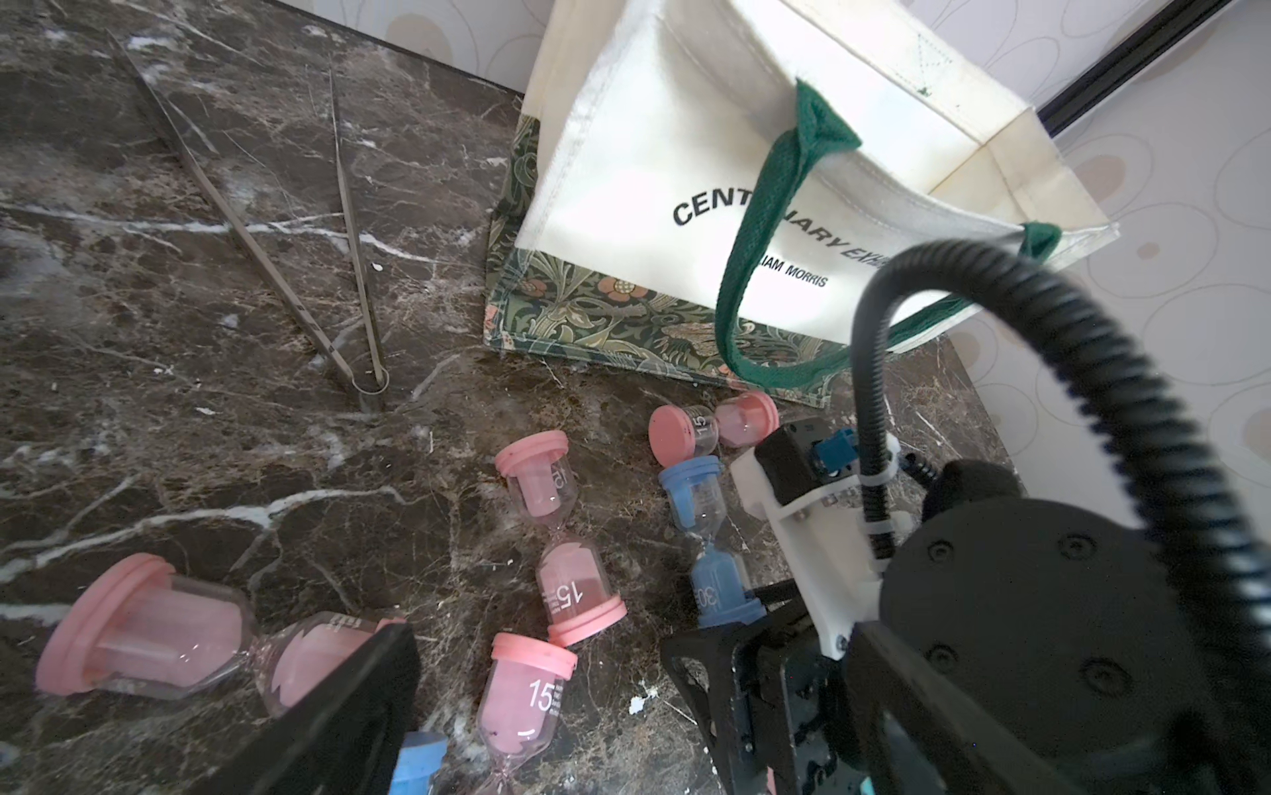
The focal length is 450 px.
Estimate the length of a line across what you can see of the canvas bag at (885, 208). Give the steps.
Real span: about 36.5 cm
Opposite edges: (516, 142), (1097, 247)
Span in the image = sqrt((1097 - 516)^2 + (247 - 142)^2) = 590 px
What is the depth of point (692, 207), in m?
0.243
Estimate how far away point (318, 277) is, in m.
0.271
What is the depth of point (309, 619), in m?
0.184
